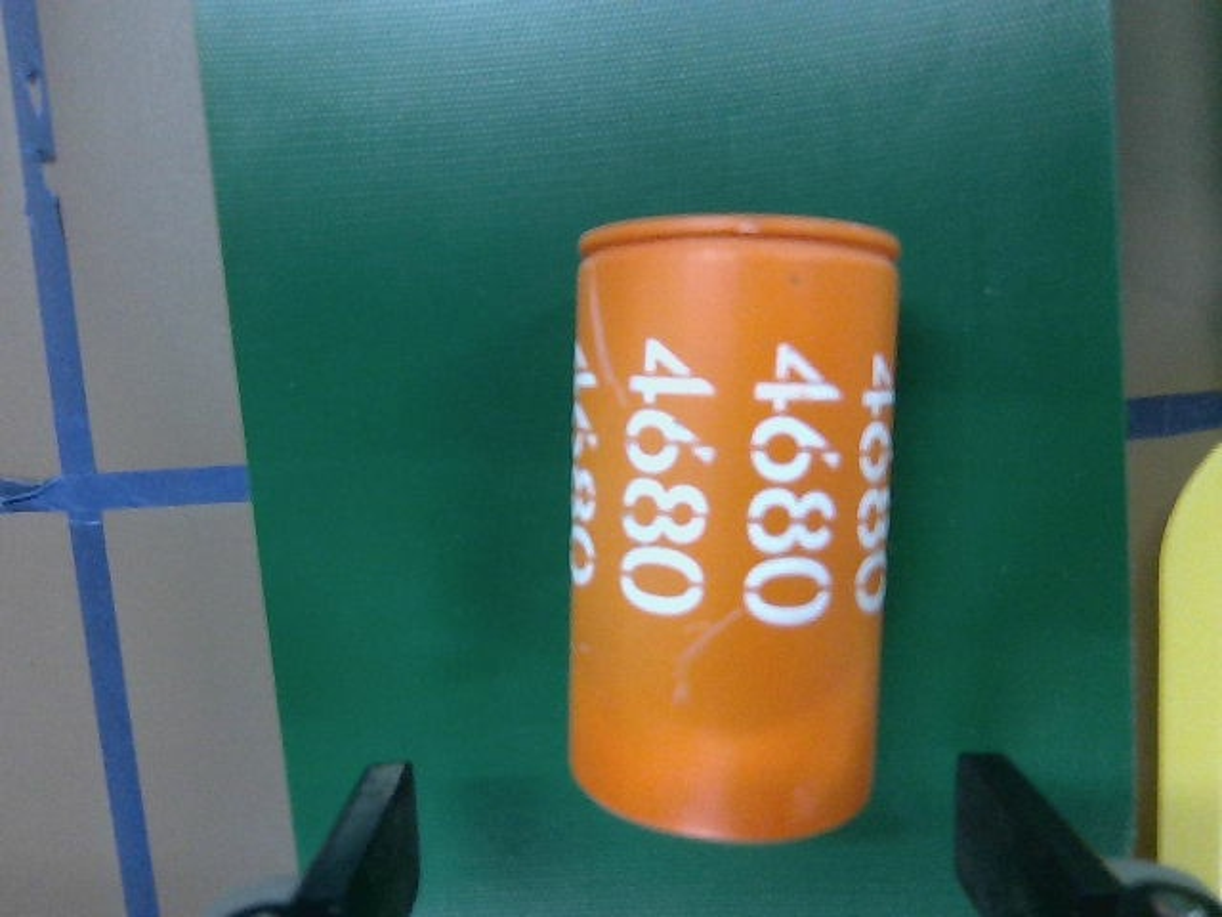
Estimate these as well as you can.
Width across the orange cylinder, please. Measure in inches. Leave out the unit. 1.7
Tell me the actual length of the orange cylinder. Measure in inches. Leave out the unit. 3.1
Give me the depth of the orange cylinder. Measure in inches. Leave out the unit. 4.4
